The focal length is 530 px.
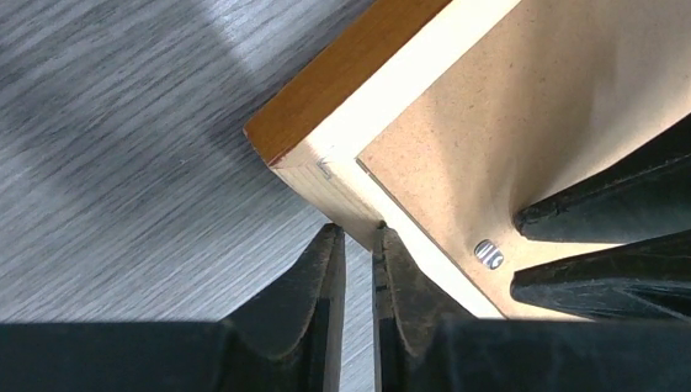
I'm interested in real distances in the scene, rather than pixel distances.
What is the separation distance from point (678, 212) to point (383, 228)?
0.323 feet

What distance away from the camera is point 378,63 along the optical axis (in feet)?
0.382

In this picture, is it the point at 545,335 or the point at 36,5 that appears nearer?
the point at 545,335

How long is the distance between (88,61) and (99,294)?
0.064 metres

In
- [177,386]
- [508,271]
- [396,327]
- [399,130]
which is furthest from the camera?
[508,271]

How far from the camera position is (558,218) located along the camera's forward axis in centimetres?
18.2

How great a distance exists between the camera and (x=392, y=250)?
0.119 metres

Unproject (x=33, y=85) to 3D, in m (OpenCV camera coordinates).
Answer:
(-0.060, -0.021, 0.103)

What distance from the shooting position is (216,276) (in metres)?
0.156

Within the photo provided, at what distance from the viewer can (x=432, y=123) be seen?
0.146 metres

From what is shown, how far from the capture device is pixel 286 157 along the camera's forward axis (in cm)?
11.8

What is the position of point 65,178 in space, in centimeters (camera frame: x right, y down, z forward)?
(-6.1, -0.4, 11.7)

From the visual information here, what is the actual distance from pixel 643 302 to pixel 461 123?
0.253 feet

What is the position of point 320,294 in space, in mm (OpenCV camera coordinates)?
(-4, 17, 94)

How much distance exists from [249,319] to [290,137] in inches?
1.95

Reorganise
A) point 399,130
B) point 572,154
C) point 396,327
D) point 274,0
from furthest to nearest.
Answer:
point 572,154 > point 399,130 > point 274,0 > point 396,327

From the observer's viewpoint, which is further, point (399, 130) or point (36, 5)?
point (399, 130)

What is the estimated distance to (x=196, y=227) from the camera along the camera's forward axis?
0.468ft

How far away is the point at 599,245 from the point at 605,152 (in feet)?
0.143

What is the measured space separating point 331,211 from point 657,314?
10.8 centimetres

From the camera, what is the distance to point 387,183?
15.1 cm

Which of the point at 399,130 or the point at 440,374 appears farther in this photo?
the point at 399,130

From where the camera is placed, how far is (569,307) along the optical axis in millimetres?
180
